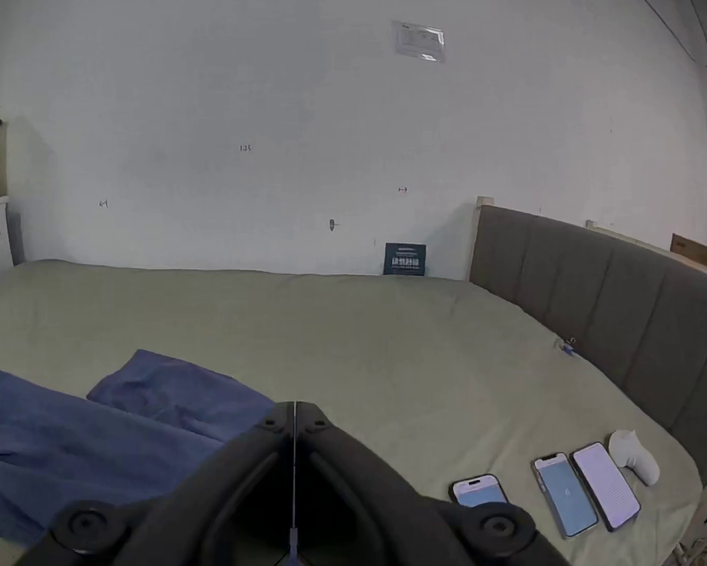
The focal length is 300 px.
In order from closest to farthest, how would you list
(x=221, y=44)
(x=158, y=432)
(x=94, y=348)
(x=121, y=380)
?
(x=158, y=432) → (x=121, y=380) → (x=94, y=348) → (x=221, y=44)

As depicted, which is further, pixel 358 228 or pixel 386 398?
pixel 358 228

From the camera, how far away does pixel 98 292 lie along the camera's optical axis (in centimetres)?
68.7

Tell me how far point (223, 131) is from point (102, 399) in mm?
964

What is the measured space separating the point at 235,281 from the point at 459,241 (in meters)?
0.916

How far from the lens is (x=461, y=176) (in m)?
1.144

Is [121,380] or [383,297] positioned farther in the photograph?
[383,297]

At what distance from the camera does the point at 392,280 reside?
3.653 ft

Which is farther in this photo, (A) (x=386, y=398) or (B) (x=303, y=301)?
(B) (x=303, y=301)

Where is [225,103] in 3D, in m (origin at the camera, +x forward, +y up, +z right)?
(0.890, 0.666, -0.445)

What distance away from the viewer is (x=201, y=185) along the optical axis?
0.970m

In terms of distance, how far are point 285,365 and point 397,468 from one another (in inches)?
10.95

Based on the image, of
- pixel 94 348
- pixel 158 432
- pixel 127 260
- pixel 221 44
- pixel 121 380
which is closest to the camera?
pixel 158 432

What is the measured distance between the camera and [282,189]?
1037mm

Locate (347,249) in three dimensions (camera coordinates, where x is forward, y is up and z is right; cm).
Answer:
(115.4, 13.2, -2.2)

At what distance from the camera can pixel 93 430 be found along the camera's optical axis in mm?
261

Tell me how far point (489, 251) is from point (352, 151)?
62.6 centimetres

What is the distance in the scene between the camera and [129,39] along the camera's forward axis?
2.241ft

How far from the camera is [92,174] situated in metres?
0.845

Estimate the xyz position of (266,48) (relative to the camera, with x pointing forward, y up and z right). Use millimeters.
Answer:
(846, 878, -283)

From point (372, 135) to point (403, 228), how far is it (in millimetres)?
381

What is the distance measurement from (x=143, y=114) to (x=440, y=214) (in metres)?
1.264

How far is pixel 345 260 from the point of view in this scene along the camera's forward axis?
1167mm
